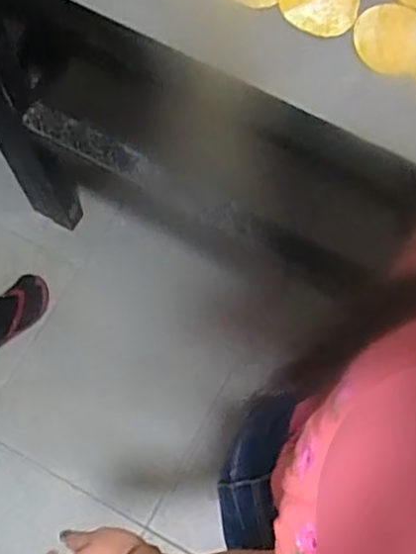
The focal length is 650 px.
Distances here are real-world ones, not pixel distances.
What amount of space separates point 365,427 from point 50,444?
3.789 ft

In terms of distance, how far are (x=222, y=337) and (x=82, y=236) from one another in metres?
0.384

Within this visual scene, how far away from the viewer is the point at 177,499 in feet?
4.073

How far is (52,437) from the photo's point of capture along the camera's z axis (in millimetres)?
1290

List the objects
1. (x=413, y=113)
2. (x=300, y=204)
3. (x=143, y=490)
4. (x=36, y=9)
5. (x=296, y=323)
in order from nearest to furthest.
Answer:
(x=413, y=113) < (x=36, y=9) < (x=300, y=204) < (x=143, y=490) < (x=296, y=323)

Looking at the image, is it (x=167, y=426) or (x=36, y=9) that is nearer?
(x=36, y=9)

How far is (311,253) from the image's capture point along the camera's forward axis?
1025 millimetres

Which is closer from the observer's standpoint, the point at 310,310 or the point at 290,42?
the point at 290,42

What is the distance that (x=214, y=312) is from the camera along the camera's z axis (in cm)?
143.9

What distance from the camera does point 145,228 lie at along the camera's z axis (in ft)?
4.843

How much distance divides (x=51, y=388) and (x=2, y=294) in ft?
0.717

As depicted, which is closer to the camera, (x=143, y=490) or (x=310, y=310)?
(x=143, y=490)

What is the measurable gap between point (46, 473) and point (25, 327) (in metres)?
0.305

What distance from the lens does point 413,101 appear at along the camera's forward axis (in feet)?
2.067

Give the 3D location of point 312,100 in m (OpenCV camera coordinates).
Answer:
(0.100, -0.169, 0.627)

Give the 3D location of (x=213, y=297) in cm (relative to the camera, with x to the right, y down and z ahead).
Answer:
(1.2, 4.6, 144.8)

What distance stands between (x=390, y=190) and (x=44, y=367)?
794 mm

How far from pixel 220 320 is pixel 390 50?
861 mm

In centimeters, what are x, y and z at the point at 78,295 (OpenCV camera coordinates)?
(-27.9, 4.0, 139.8)

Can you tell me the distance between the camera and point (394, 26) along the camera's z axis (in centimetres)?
65.2

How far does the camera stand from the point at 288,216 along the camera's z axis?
0.985 m

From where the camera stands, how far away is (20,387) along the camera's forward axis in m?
1.324

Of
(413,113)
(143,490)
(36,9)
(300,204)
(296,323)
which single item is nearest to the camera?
(413,113)
